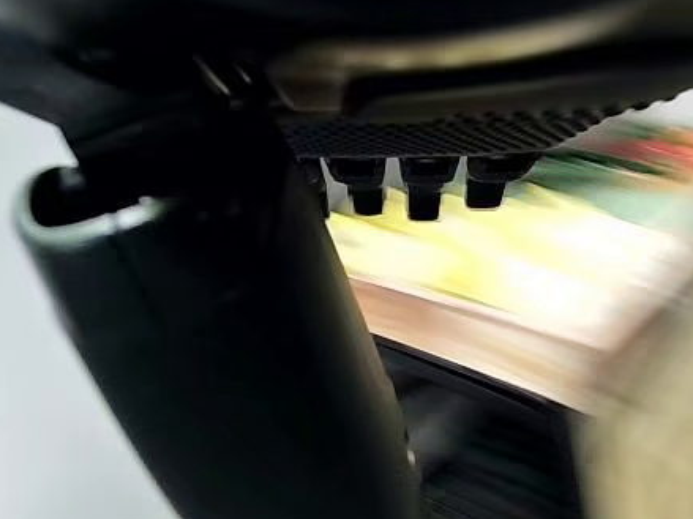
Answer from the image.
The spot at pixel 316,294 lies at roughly 6.5 centimeters from the camera.
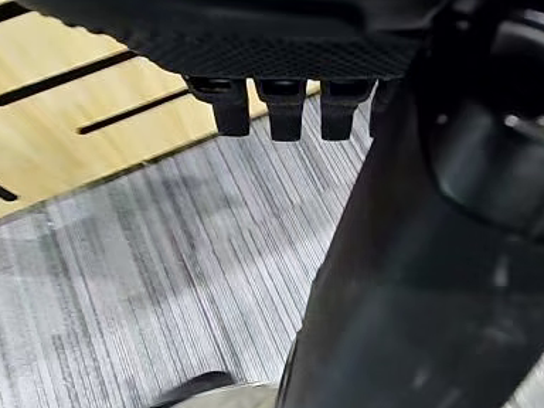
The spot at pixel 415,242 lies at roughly 5.8 centimeters from the camera.
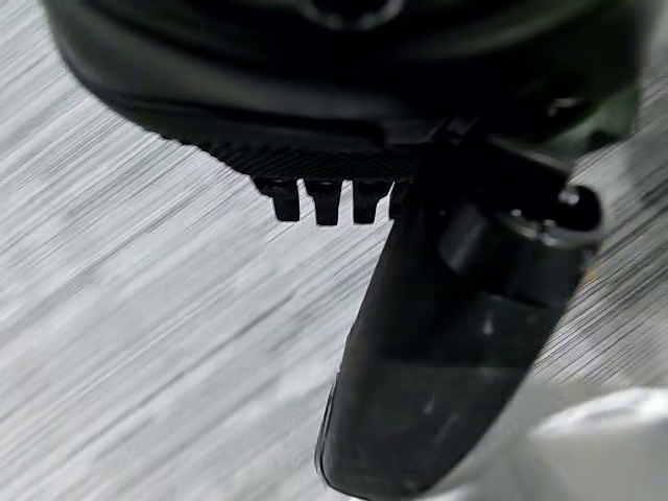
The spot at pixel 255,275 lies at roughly 63.1 centimeters from the camera.
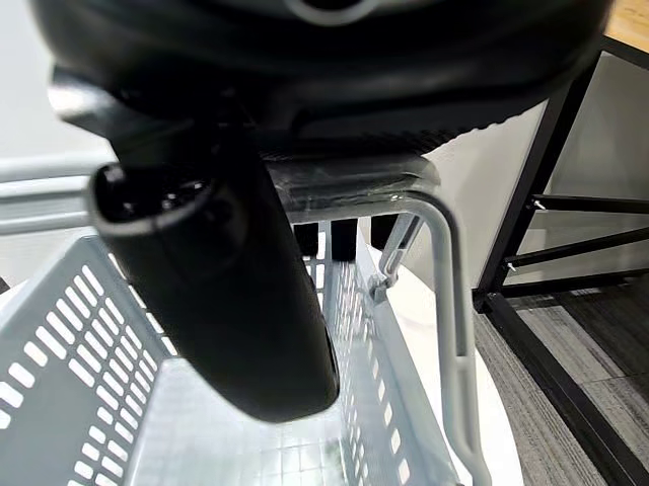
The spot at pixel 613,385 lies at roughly 75.7 centimeters from the camera.
